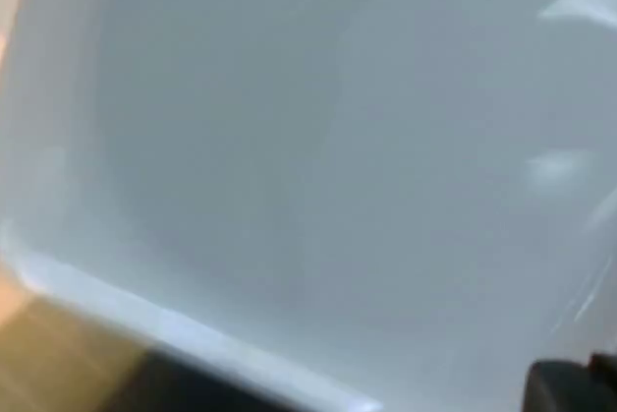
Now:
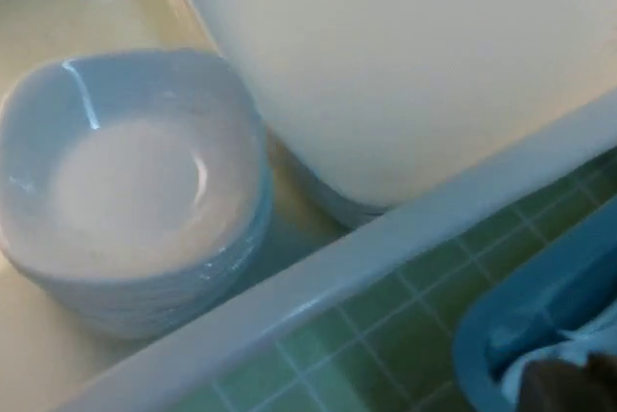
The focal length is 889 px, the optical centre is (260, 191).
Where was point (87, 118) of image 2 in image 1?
out of view
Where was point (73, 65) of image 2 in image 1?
out of view
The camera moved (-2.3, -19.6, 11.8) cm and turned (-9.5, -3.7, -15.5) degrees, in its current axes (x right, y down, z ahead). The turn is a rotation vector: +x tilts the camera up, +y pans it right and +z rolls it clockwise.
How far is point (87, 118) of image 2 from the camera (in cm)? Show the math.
Match in image 1: out of view, so can't triangulate
Depth by eye ≈ 44.1 cm
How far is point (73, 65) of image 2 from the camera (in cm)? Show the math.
Match in image 1: out of view, so can't triangulate
Depth by eye ≈ 43.2 cm
